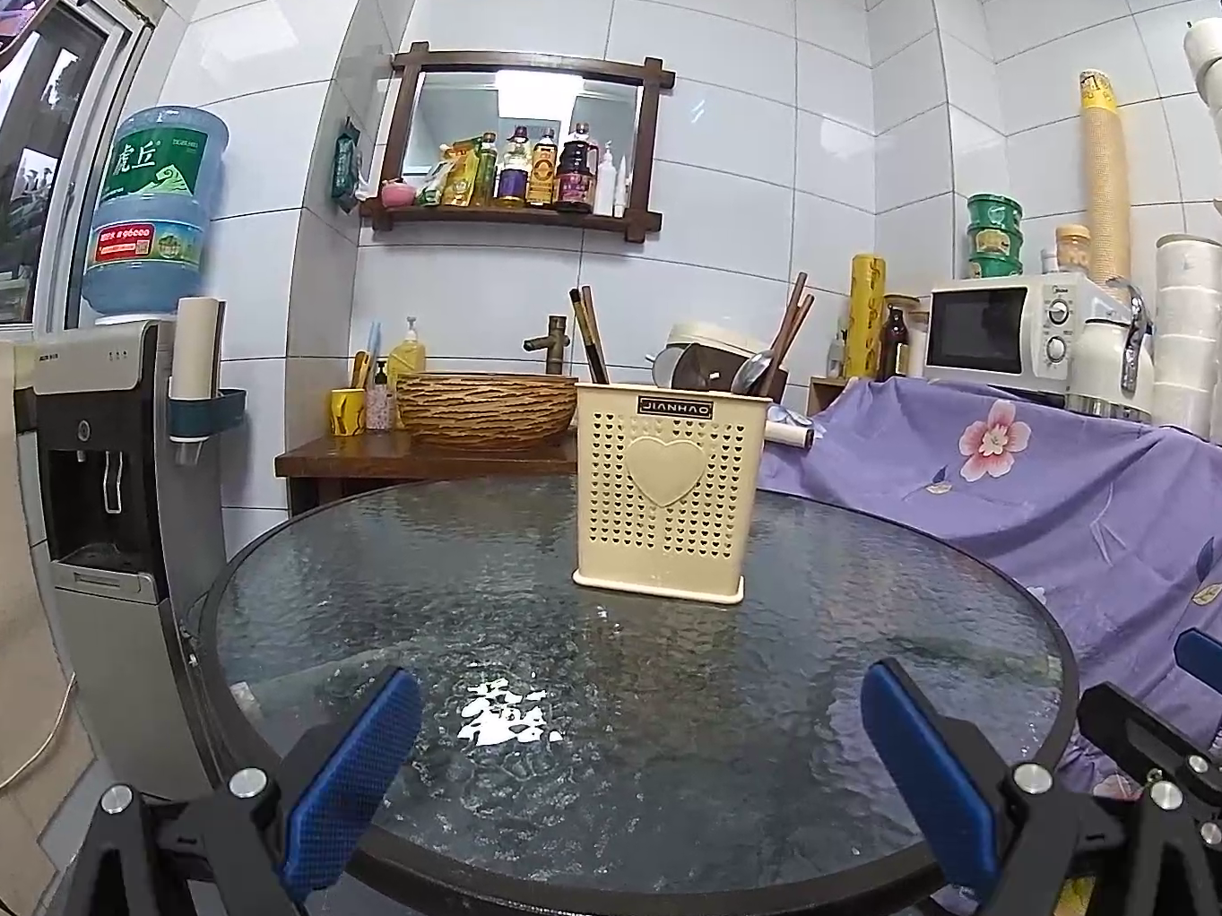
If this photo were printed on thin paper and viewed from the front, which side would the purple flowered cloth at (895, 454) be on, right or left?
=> right
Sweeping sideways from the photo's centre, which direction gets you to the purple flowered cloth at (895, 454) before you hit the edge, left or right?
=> right
